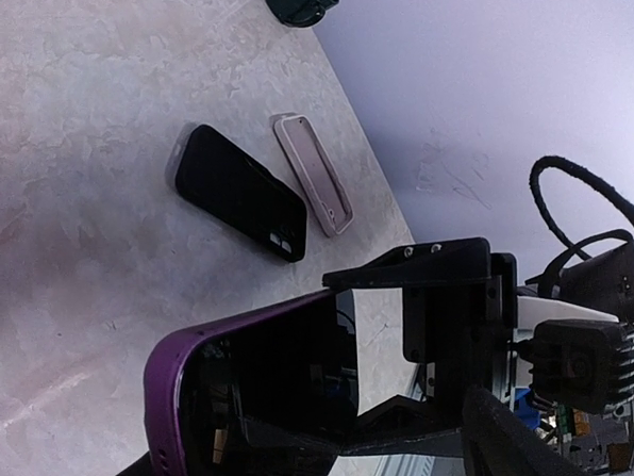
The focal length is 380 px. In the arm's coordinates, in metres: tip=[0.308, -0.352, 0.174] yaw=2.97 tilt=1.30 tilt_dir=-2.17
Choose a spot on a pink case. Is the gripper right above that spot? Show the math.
Pink case: at (299, 140)
Spot straight below the gripper: (109, 411)
Offset right in the picture ≈ 0.138 m
Offset up in the picture ≈ 0.335 m
Picture right, in the arm's axes = (cos(yaw), sin(yaw)) = (cos(2.97), sin(2.97)) = (-0.985, 0.171)
Picture up, in the arm's axes = (-sin(yaw), cos(yaw)) = (-0.171, -0.985)
Move = offset right × picture right + offset up × picture up = 0.138 × (-0.985, 0.171) + 0.335 × (-0.171, -0.985) = (-0.193, -0.306) m
New position = tip + move = (0.308, -0.352) + (-0.193, -0.306) = (0.115, -0.658) m
Length of the move = √((-0.193)² + (-0.306)²) = 0.362 m
Lined up (within 0.02 m)? 0.362 ≥ 0.02, so no
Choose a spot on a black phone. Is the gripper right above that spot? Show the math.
Black phone: at (218, 177)
Spot straight below the gripper: (109, 411)
Offset right in the picture ≈ 0.040 m
Offset up in the picture ≈ 0.201 m
Picture right, in the arm's axes = (cos(yaw), sin(yaw)) = (cos(2.97), sin(2.97)) = (-0.985, 0.171)
Picture up, in the arm's axes = (-sin(yaw), cos(yaw)) = (-0.171, -0.985)
Move = offset right × picture right + offset up × picture up = 0.040 × (-0.985, 0.171) + 0.201 × (-0.171, -0.985) = (-0.074, -0.191) m
New position = tip + move = (0.308, -0.352) + (-0.074, -0.191) = (0.234, -0.543) m
Length of the move = √((-0.074)² + (-0.191)²) = 0.205 m
Lined up (within 0.02 m)? 0.205 ≥ 0.02, so no
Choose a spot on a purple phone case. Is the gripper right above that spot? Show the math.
Purple phone case: at (164, 368)
Spot straight below the gripper: (109, 411)
Offset right in the picture ≈ -0.054 m, after correcting for the viewing angle (in raw pixels, the point is right of the landing spot)
Offset up in the picture ≈ 0.001 m
Picture right, in the arm's axes = (cos(yaw), sin(yaw)) = (cos(2.97), sin(2.97)) = (-0.985, 0.171)
Picture up, in the arm's axes = (-sin(yaw), cos(yaw)) = (-0.171, -0.985)
Move = offset right × picture right + offset up × picture up = -0.054 × (-0.985, 0.171) + 0.001 × (-0.171, -0.985) = (0.053, -0.010) m
New position = tip + move = (0.308, -0.352) + (0.053, -0.010) = (0.361, -0.362) m
Length of the move = √(0.053² + (-0.010)²) = 0.054 m
Lined up (within 0.02 m)? 0.054 ≥ 0.02, so no
